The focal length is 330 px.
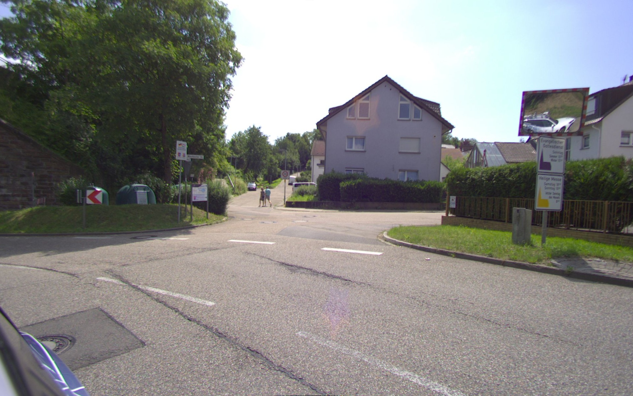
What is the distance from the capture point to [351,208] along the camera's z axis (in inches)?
974

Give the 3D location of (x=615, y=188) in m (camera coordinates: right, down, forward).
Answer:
(7.11, -0.19, 7.69)

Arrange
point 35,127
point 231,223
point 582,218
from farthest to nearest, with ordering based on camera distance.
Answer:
point 35,127 > point 231,223 > point 582,218

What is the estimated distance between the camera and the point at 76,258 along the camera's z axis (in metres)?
7.76

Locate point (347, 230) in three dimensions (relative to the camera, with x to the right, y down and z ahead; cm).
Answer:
(133, 123, 1232)

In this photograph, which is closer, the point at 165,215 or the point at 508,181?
the point at 508,181

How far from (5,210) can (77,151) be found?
442 centimetres

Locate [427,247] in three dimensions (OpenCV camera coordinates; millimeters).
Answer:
(2686, 1144, 7627)

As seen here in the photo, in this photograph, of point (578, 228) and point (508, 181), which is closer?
point (578, 228)

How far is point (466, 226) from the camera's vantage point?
11503 millimetres

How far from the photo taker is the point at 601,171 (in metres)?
8.07

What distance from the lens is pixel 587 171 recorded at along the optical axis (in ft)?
27.3

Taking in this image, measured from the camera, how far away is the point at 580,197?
836cm

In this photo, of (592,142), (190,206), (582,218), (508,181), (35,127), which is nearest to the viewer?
(582,218)

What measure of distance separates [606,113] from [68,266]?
70.4 feet

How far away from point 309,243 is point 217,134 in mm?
19274

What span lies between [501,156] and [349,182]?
26.6 meters

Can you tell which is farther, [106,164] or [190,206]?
[106,164]

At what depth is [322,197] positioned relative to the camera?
2673 cm

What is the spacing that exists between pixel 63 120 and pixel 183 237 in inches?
552

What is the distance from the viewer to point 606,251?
625cm

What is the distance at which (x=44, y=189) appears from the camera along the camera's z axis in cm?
1771

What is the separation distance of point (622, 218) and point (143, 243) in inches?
500
